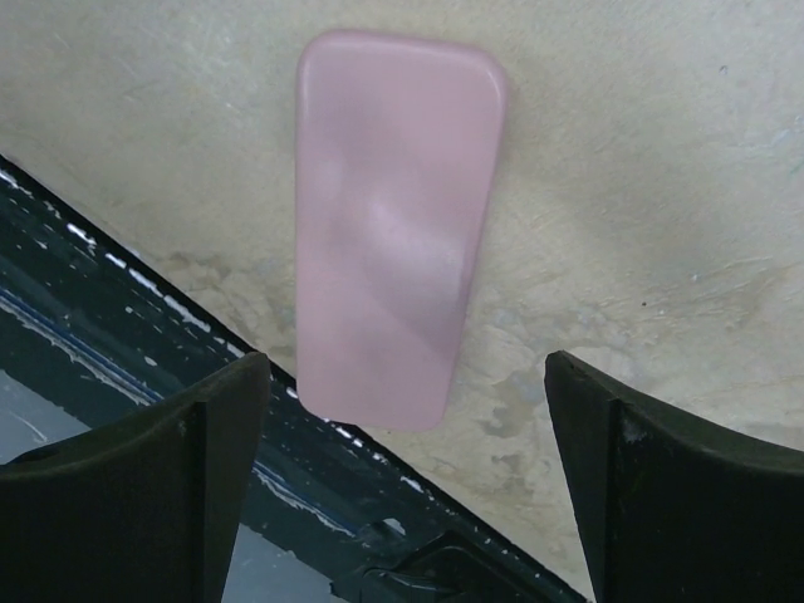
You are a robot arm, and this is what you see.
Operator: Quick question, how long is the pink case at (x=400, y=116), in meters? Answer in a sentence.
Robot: The physical length of the pink case at (x=400, y=116) comes to roughly 0.160 m.
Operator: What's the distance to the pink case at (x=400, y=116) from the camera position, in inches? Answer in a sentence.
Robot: Relative to the camera, the pink case at (x=400, y=116) sits at a depth of 6.4 in.
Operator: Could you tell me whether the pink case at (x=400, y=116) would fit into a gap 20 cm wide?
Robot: Yes
